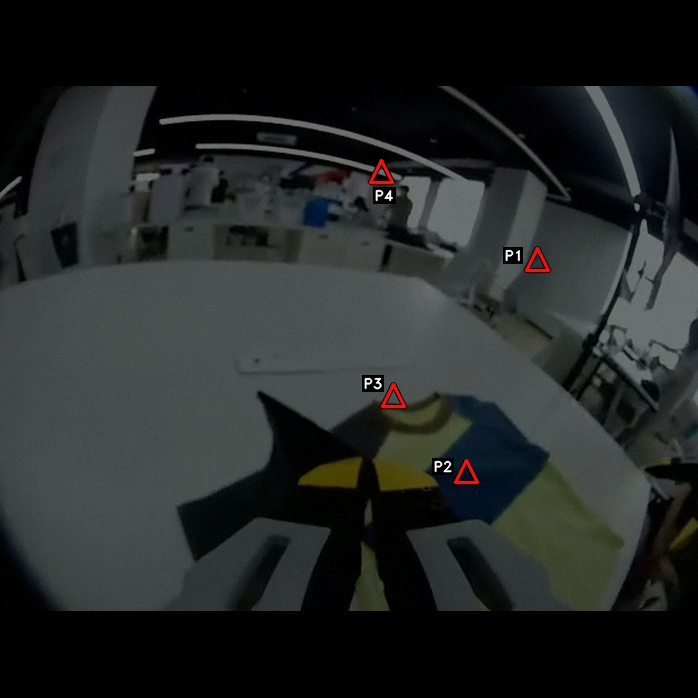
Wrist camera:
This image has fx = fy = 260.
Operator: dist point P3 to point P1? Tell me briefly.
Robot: Best guess: 472.3 centimetres.
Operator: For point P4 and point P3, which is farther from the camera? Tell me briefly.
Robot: Point P4 lies farther out.
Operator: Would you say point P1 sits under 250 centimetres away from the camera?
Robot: nope
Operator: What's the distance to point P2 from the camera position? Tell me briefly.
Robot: 26.9 centimetres, roughly.
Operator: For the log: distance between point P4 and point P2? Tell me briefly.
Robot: Estimated: 681.5 centimetres.
